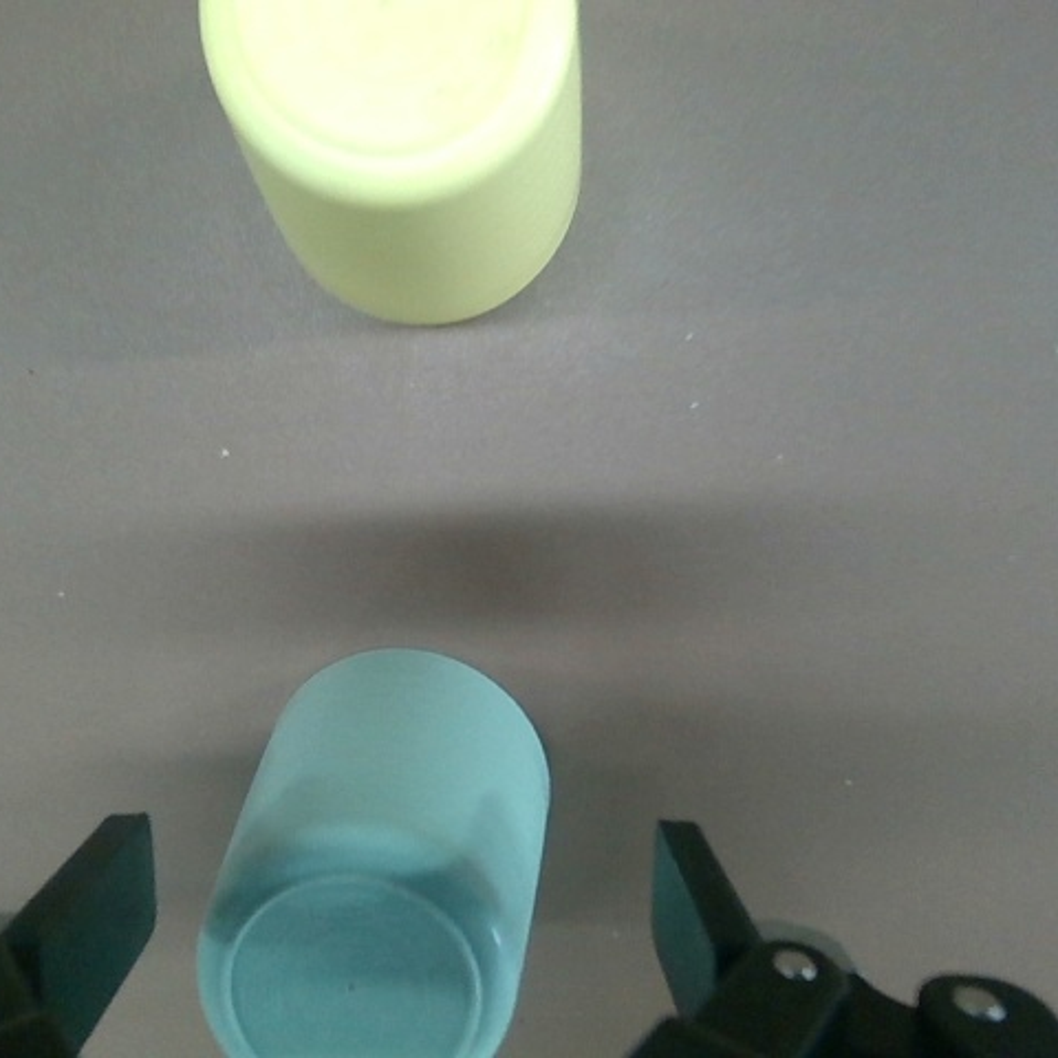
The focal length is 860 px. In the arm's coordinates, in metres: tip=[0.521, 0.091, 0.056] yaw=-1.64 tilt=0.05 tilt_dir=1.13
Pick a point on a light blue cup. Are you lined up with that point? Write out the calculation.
Light blue cup: pixel (366, 926)
Where the gripper would land: (412, 842)
Gap right in the picture ≈ -0.005 m
Gap up in the picture ≈ -0.002 m
Picture right, in the arm's axes = (cos(yaw), sin(yaw)) = (cos(-1.64), sin(-1.64)) = (-0.069, -0.998)
Picture up, in the arm's axes = (-sin(yaw), cos(yaw)) = (0.998, -0.069)
Move = gap right · picture right + gap up · picture up = -0.005 · (-0.069, -0.998) + (-0.002) · (0.998, -0.069) = (-0.002, 0.005) m
New position = tip + move = (0.521, 0.091) + (-0.002, 0.005) = (0.519, 0.096) m
Distance to move = √((-0.002)² + 0.005²) = 0.005 m
Lined up (within 0.02 m)? 0.005 < 0.02, so yes
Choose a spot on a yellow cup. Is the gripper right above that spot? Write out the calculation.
Yellow cup: pixel (406, 131)
Where the gripper would land: (412, 842)
Gap right in the picture ≈ 0.005 m
Gap up in the picture ≈ 0.123 m
Picture right, in the arm's axes = (cos(yaw), sin(yaw)) = (cos(-1.64), sin(-1.64)) = (-0.069, -0.998)
Picture up, in the arm's axes = (-sin(yaw), cos(yaw)) = (0.998, -0.069)
Move = gap right · picture right + gap up · picture up = 0.005 · (-0.069, -0.998) + 0.123 · (0.998, -0.069) = (0.122, -0.013) m
New position = tip + move = (0.521, 0.091) + (0.122, -0.013) = (0.643, 0.078) m
Distance to move = √(0.122² + (-0.013)²) = 0.123 m
Lined up (within 0.02 m)? 0.123 ≥ 0.02, so no
